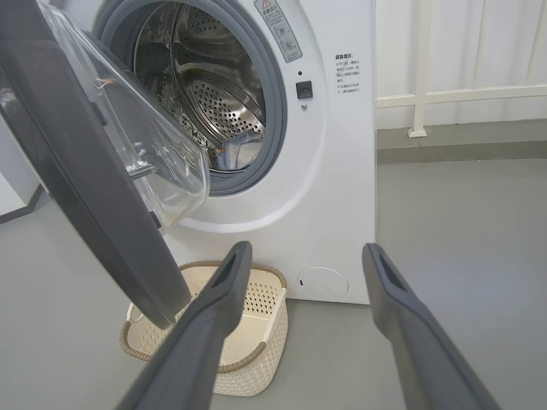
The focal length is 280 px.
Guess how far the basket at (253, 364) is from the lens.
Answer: Looks like 0.408 metres.
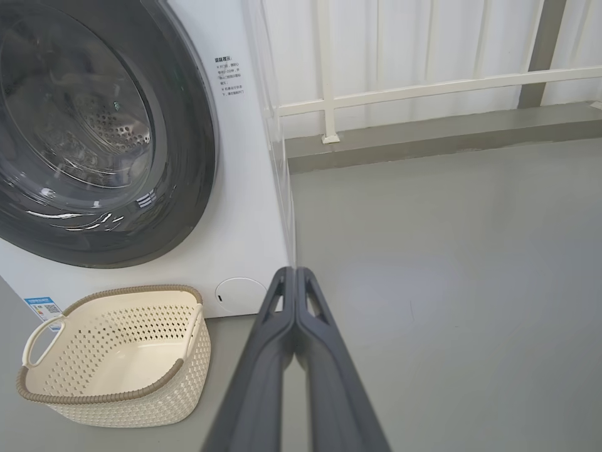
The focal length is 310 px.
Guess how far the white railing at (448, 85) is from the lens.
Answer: Looks like 1.082 metres.
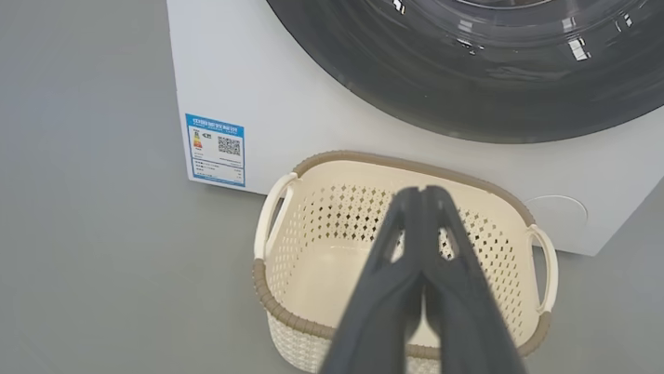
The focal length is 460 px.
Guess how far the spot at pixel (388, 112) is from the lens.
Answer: Looks like 0.442 metres.
